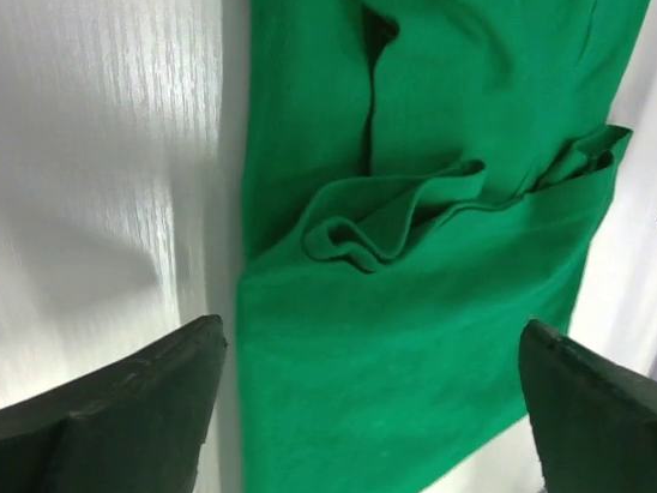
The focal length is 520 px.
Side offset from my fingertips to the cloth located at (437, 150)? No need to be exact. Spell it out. right by three centimetres
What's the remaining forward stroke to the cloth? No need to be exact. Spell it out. eight centimetres
